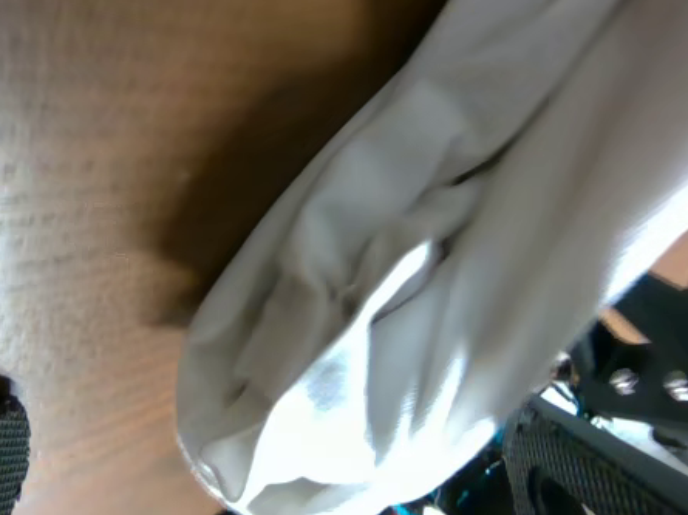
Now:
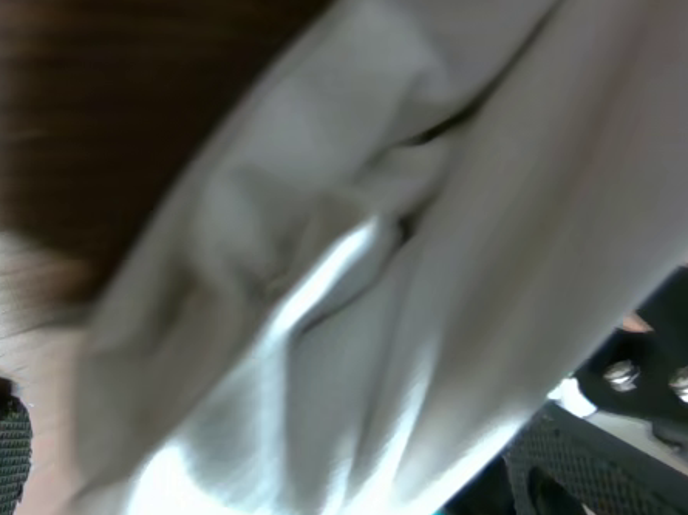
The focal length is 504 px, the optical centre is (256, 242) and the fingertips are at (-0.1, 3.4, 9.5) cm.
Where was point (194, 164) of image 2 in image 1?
[285, 201]
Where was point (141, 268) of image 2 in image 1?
[240, 277]
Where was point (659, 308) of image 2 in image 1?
[655, 323]
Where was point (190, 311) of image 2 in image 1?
[271, 314]
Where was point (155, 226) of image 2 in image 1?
[248, 245]
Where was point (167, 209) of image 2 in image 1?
[263, 233]
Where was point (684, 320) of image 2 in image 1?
[675, 332]
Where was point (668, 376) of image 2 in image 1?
[662, 379]
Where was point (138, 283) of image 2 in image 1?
[237, 289]
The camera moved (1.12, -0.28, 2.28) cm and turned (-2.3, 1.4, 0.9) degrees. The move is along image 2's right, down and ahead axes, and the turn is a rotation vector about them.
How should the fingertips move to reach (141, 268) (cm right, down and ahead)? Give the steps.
In image 1: (240, 277)
Lens distortion: small
Corrected for the turn = (240, 277) rotated by (2.3, -1.4, -0.9) degrees = (228, 257)
Disparity in x = 228 − 141 = 87 px
Pixels from centre = 228 − 256 = -28 px
Depth = (focal length × move right − pixels from centre × move ahead) ÷ disparity = (504 × 1.12 − (-28) × 2.28) ÷ 87 = (564.48 − (-63.84)) ÷ 87 = 628.32 ÷ 87 = 7.2 cm
Right of the camera = (x − centre x) × depth ÷ focal length = (141 − 256) × 7.2 ÷ 504 = -1.6 cm
Down from the camera = (y − centre y) × depth ÷ focal length = (268 − 242) × 7.2 ÷ 504 = 0.4 cm
From the fingertips = (right, down, depth) − fingertips = (-1.6, 0.4, 7.2) − (-0.1, 3.4, 9.5) = (-1.5, -3.0, -2.3) cm
Between the fingers? no
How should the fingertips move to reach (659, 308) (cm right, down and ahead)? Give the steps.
In image 1: (655, 323)
Lens distortion: small
Corrected for the turn = (655, 323) rotated by (2.3, -1.4, -0.9) degrees = (634, 295)
Disparity in x = 634 − 659 = -25 px
Pixels from centre = 634 − 256 = 378 px
Depth = (focal length × move right − pixels from centre × move ahead) ÷ disparity = (504 × 1.12 − 378 × 2.28) ÷ (-25) = (564.48 − 861.84) ÷ (-25) = -297.36 ÷ (-25) = 11.9 cm
Right of the camera ≈ 9.7 cm
Down from the camera ≈ 1.6 cm
From the fingertips = (right, down, depth) − fingertips = (9.7, 1.6, 11.9) − (-0.1, 3.4, 9.5) = (9.8, -1.8, 2.4) cm
Between the fingers? no
